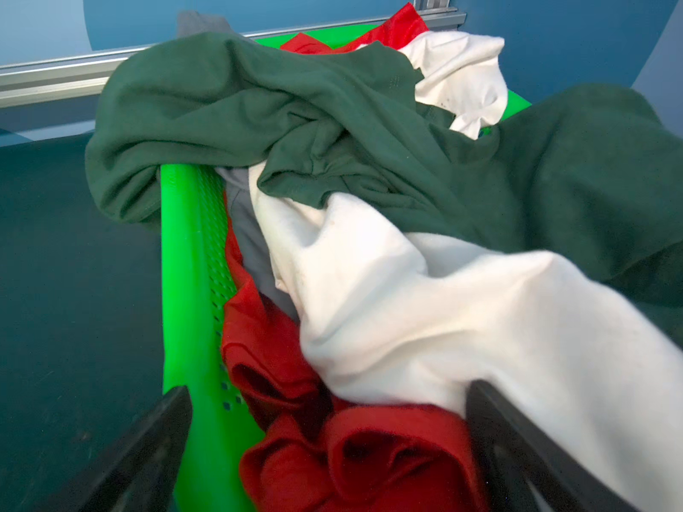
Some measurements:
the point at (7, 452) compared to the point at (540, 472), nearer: The point at (540, 472)
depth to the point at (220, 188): 230mm
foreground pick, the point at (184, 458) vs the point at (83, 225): The point at (184, 458)
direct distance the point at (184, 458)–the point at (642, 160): 279mm
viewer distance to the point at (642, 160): 190mm
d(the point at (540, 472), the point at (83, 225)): 363mm
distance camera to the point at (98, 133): 172mm
